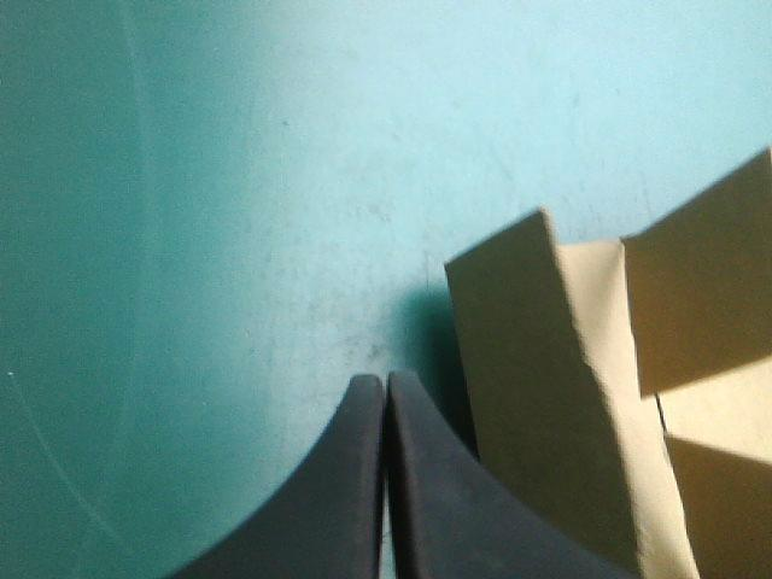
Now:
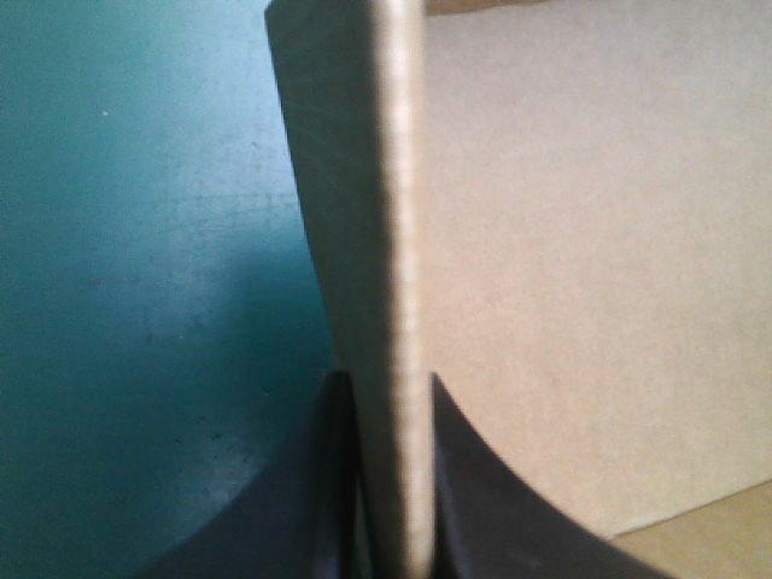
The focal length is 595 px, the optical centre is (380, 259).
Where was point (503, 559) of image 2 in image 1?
on the gripper
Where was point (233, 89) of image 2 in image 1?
[488, 209]
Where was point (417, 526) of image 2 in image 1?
moved
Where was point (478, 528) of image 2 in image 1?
on the gripper
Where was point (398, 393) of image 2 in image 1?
moved
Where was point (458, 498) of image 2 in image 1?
on the gripper
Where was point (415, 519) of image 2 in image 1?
moved
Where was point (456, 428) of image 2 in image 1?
on the gripper
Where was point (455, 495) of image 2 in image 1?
on the gripper
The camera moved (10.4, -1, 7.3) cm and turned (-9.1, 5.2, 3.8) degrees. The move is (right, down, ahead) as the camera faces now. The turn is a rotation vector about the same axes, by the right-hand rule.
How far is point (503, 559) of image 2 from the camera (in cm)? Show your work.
Match in image 1: it moves with the camera, so can't triangulate
Estimated depth: about 6.0 cm
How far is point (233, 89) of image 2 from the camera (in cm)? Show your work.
Match in image 1: (488, 209)
Lens distortion: small
Corrected for the turn = (488, 209) rotated by (9.1, -5.2, -3.8) degrees = (428, 107)
Shift in x = 428 - 233 = 195 px
Pixels from centre = 428 - 380 = 48 px
Depth = (focal length * move right - pixels from centre * move ahead) / shift = (595 * 10.4 - 48 * 7.3) / 195 = (6188 - 350.4) / 195 = 5837.6 / 195 = 29.9 cm
